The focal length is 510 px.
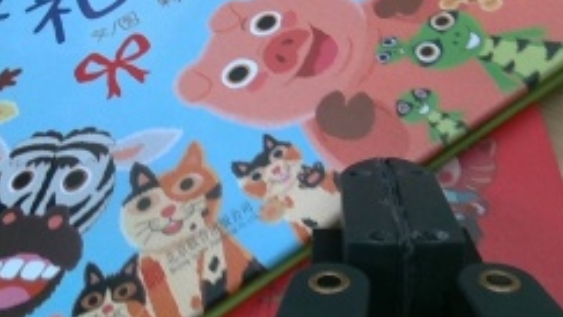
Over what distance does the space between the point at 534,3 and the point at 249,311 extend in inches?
3.97

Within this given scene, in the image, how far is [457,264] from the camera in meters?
0.068

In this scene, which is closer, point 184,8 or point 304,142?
point 304,142

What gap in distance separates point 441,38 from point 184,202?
0.074 meters

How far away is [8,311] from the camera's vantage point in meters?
0.117

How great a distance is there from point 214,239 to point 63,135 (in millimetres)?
58

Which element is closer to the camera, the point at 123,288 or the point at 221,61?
the point at 123,288

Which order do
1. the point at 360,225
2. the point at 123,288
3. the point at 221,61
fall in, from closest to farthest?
the point at 360,225
the point at 123,288
the point at 221,61

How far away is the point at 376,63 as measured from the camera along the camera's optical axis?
0.124 metres

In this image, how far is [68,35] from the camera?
16.4cm

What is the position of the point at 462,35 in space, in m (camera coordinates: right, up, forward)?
(0.045, 0.030, 0.121)

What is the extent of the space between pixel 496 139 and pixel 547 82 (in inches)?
0.69

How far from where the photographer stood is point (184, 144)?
0.128 meters

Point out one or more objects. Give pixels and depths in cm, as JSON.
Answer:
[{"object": "red book", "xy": [534, 207], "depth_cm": 10.5}]

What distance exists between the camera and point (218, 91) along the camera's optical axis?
0.134 metres

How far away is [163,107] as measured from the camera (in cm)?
13.6

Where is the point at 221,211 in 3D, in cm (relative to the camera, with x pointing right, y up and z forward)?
(-1.3, -1.2, 11.4)

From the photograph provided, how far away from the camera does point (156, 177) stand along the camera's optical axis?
0.410 feet
